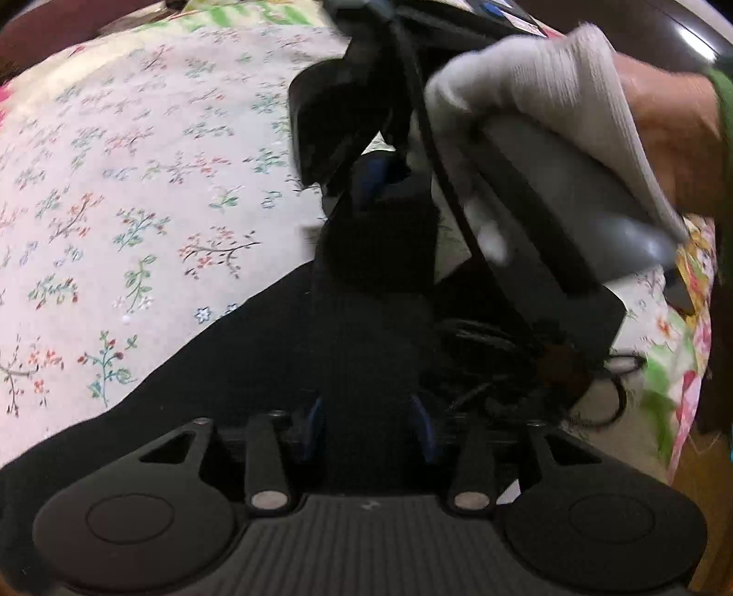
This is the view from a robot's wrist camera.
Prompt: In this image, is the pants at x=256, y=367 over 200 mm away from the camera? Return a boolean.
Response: False

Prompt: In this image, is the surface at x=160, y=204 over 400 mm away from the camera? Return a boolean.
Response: False

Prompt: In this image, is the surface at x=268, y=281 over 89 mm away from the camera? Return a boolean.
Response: True

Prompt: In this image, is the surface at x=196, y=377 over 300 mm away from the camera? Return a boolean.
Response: False

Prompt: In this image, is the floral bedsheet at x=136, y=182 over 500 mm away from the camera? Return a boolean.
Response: False

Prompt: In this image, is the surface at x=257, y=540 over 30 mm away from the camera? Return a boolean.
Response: True

